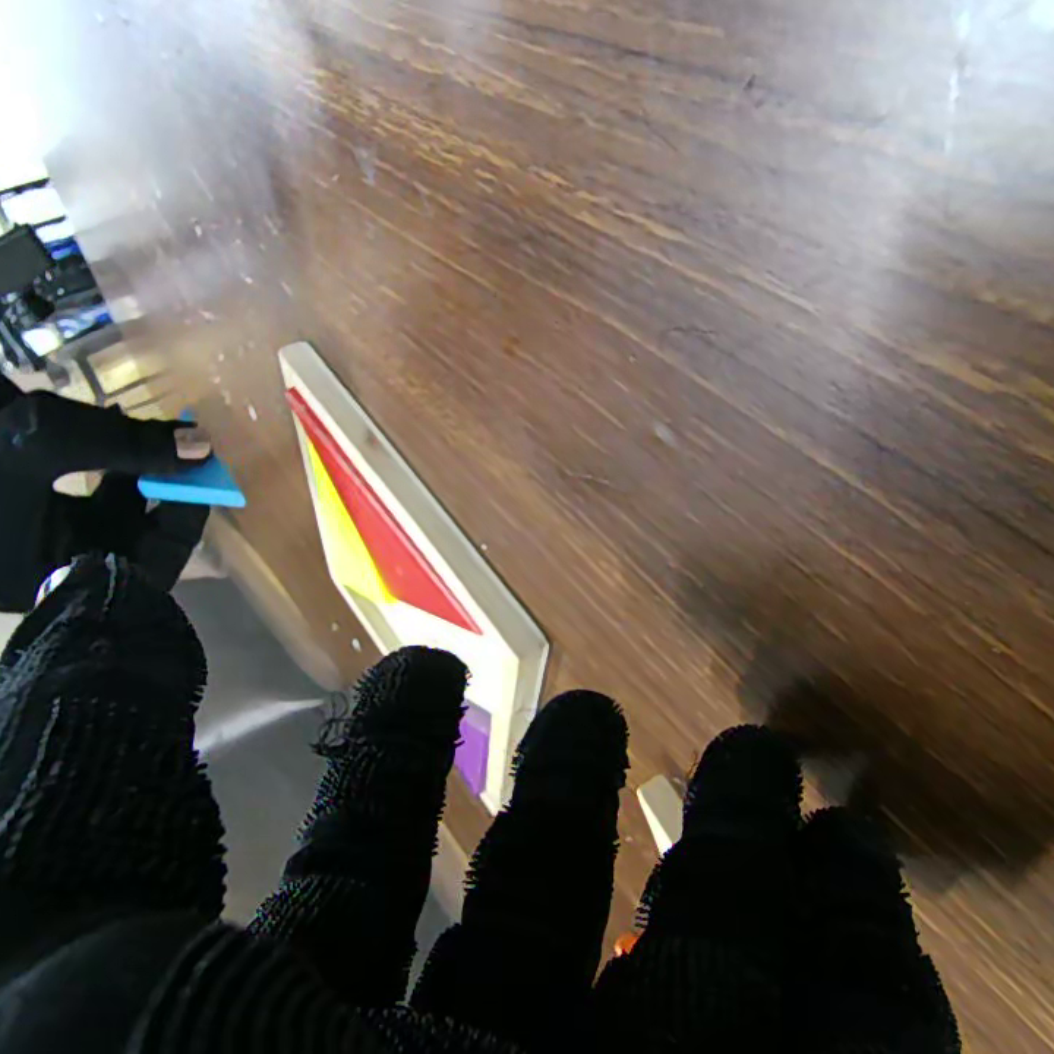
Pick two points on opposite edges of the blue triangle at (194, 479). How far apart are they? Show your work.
Actual size ≈ 3.5 cm
Edge pixels: (146, 475), (235, 483)
Size in pixels = √((235 − 146)² + (483 − 475)²) = 89 px
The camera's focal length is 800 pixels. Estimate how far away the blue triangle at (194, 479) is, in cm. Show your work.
Distance = focal length × actual size / size in pixels = 800 × 3.5 / 89 = 31.5 cm
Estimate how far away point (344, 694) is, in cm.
69.8
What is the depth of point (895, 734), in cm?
13.6
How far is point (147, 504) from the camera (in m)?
0.333
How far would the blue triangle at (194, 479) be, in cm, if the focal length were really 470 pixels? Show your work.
Distance = focal length × actual size / size in pixels = 470 × 3.5 / 89 = 18.5 cm
